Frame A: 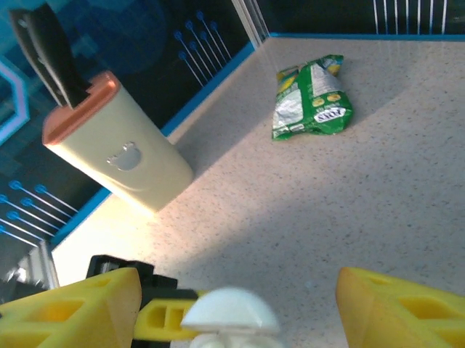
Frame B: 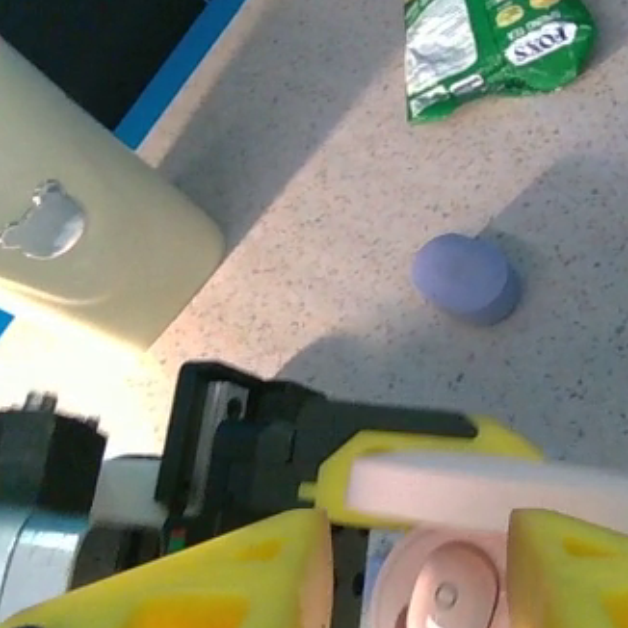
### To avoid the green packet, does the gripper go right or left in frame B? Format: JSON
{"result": "left"}

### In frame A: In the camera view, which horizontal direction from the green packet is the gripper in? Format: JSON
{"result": "left"}

